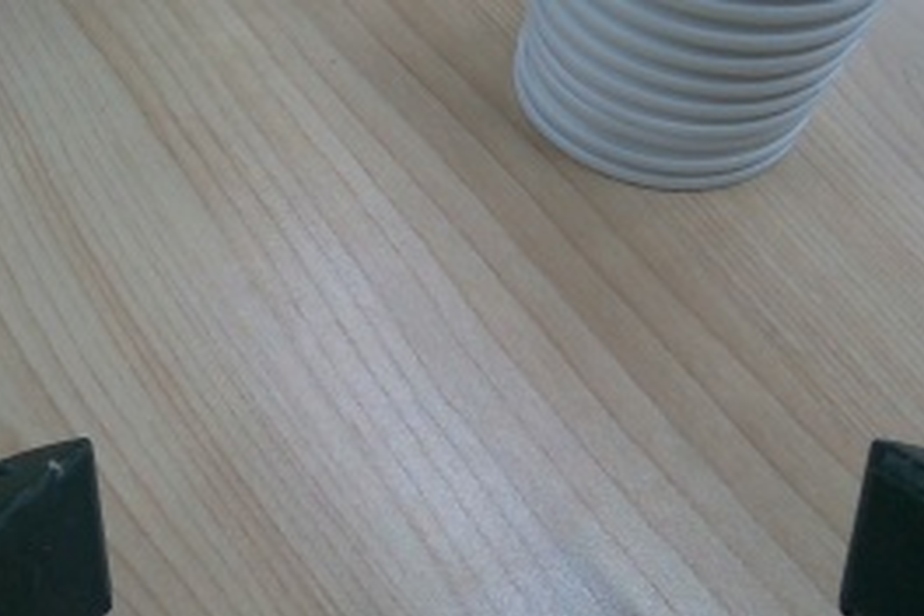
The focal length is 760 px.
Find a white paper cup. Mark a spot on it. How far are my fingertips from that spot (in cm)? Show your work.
Where the fingertips would meet: pixel (464, 463), depth: about 11.2 cm
White paper cup: pixel (670, 85), depth: about 15.2 cm
Forward = object depth - fingertip depth = 15.2 - 11.2 = 4.0 cm
Right of the fingertips: about 4.4 cm
Down from the fingertips: about -7.4 cm
Straight-line distance = sqrt(forward^2 + right^2 + down^2) = sqrt(4.0^2 + 4.4^2 + (-7.4)^2) = 9.5 cm
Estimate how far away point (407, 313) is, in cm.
15.8
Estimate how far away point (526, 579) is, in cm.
13.3
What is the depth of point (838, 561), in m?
0.136
